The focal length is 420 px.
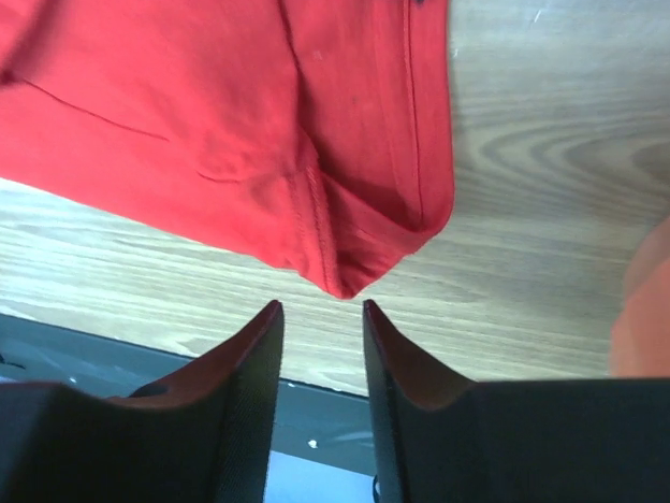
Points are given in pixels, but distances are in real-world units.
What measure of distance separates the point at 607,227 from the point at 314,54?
12.2 cm

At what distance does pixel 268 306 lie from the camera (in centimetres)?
13.5

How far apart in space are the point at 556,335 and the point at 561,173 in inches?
3.50

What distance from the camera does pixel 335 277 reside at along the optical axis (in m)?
0.179

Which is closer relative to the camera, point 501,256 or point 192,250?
point 501,256

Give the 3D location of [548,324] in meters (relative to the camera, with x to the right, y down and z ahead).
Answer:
(0.099, 0.034, 0.194)

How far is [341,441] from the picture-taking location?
336mm

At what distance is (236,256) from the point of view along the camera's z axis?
0.222m

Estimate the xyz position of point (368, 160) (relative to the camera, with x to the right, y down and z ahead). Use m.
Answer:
(0.013, -0.034, 0.159)

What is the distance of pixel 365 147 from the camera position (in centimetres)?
15.6

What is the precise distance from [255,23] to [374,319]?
10.0 cm

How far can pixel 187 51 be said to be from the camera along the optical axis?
0.142m

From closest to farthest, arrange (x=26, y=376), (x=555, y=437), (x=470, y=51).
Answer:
(x=555, y=437) < (x=470, y=51) < (x=26, y=376)

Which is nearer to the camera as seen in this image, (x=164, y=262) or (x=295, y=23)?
(x=295, y=23)

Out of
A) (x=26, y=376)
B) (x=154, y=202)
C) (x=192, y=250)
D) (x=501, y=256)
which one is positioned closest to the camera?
(x=501, y=256)

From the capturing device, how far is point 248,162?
0.156 meters

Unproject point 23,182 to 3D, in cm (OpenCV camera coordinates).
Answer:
(-15.9, -3.5, 21.3)

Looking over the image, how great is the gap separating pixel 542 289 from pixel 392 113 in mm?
102

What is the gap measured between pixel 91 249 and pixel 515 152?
24.0 cm

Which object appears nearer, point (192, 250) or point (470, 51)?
point (470, 51)

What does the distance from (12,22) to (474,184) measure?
0.583ft

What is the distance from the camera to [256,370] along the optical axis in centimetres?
9.5

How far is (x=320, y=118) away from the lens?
0.152 metres
